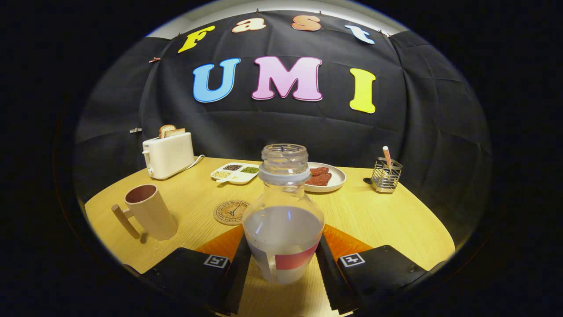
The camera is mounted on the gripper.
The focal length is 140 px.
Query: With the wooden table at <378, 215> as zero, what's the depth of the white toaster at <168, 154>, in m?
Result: Approximately 0.140 metres.
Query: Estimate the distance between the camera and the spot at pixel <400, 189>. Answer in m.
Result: Approximately 0.369 metres.
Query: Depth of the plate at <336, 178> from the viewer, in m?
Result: Approximately 0.438 metres.
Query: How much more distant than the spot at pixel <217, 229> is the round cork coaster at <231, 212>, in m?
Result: Approximately 0.041 metres.
